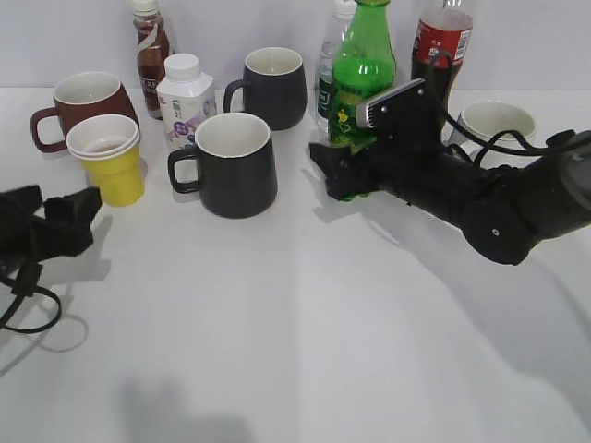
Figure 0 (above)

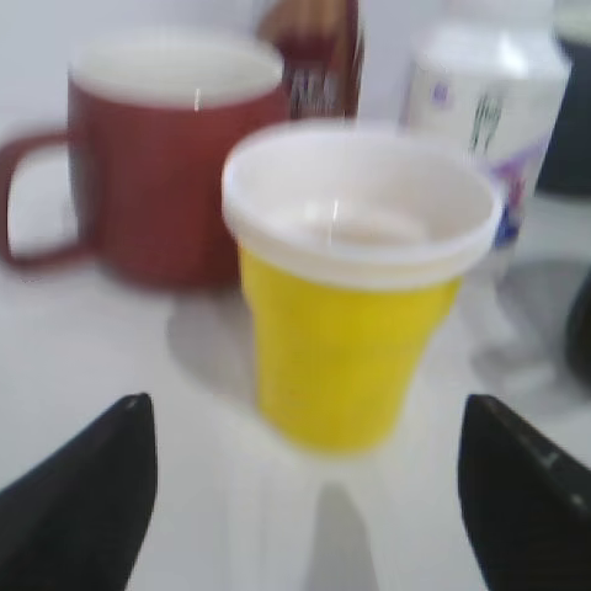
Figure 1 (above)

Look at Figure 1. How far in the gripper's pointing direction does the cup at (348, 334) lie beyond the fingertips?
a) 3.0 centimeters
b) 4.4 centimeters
a
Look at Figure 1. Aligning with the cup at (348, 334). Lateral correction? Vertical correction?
right by 1.1 centimeters; up by 0.7 centimeters
